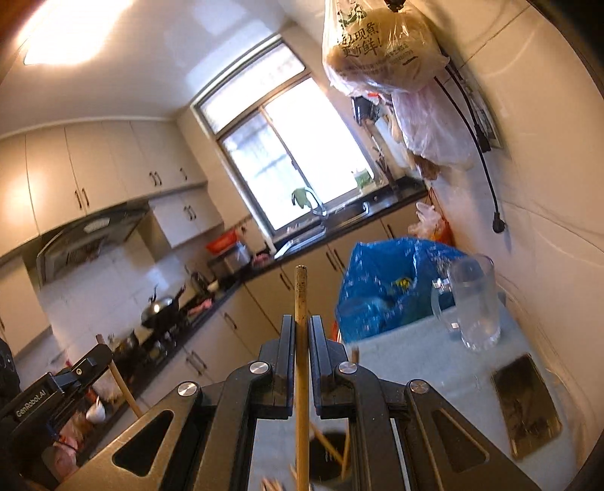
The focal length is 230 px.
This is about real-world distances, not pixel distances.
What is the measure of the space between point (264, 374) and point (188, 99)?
102.54 inches

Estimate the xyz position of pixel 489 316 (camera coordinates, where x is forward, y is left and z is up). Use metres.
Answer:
(0.266, -0.305, -0.088)

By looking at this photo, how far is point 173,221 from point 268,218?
36.22 inches

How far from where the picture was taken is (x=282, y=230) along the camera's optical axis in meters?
2.169

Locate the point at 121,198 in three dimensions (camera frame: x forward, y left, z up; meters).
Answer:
(1.166, 1.166, 0.416)

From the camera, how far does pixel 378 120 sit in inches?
49.12

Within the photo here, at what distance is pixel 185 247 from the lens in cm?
199.5

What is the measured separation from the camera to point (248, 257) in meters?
1.813

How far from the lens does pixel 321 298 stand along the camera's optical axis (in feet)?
5.225

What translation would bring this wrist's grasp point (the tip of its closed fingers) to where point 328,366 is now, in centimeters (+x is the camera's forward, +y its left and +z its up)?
(-4.8, -1.1, -0.3)

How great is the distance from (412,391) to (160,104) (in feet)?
8.111

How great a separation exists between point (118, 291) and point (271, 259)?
1189 mm

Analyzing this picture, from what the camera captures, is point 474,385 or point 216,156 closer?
point 474,385

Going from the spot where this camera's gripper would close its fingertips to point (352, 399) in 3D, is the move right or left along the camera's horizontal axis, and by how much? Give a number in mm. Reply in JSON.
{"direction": "right", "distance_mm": 17}

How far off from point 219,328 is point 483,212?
1.455 metres

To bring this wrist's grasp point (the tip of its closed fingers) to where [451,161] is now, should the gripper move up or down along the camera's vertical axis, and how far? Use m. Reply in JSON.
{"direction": "up", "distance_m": 0.264}

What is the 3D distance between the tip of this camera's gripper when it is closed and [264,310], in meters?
1.709

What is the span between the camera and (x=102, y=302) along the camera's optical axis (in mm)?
1134

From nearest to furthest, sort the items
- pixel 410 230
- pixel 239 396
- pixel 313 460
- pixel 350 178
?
1. pixel 239 396
2. pixel 313 460
3. pixel 410 230
4. pixel 350 178

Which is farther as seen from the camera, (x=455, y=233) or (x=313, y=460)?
(x=455, y=233)

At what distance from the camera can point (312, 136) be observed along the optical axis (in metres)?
1.782

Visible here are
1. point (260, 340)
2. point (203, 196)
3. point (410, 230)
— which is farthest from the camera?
point (203, 196)

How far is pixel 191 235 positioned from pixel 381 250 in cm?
156.7

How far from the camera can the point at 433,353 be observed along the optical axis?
0.353 metres

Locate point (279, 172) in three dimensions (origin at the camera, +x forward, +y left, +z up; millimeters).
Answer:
(2023, 163, 817)

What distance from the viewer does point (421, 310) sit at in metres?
0.494

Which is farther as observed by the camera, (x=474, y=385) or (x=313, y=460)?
(x=474, y=385)
